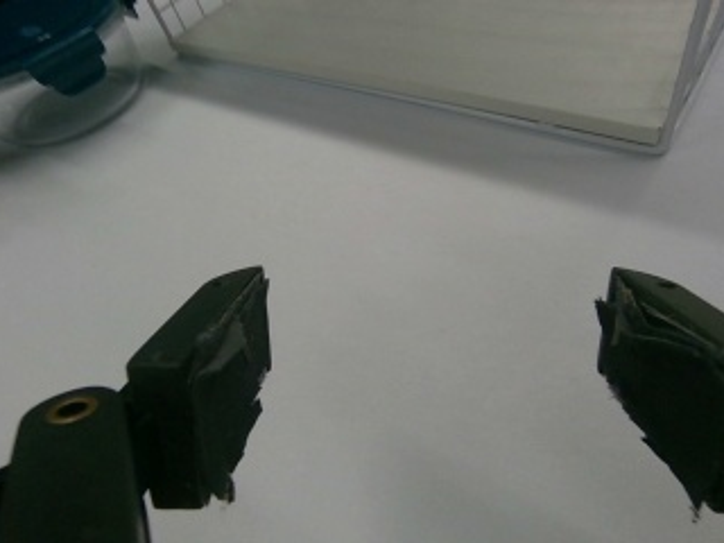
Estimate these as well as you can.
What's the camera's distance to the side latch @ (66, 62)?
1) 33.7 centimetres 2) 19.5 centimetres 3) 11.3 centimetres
1) 33.7 centimetres
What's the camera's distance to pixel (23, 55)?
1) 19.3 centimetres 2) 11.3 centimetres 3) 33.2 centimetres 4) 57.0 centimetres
3) 33.2 centimetres
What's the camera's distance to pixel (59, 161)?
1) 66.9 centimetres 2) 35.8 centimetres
2) 35.8 centimetres
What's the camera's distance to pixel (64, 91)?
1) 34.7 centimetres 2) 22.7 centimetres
1) 34.7 centimetres
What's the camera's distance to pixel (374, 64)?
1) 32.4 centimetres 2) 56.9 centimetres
1) 32.4 centimetres
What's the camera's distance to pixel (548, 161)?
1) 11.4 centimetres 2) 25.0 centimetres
2) 25.0 centimetres
